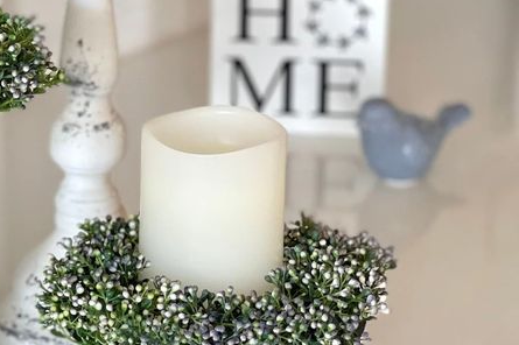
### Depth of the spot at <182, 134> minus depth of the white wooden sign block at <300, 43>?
About -1.6 ft

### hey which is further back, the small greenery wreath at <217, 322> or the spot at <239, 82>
The spot at <239, 82>

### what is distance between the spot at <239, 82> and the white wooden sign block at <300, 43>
About 0.2 ft

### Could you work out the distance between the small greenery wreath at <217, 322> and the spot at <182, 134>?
About 0.4 ft

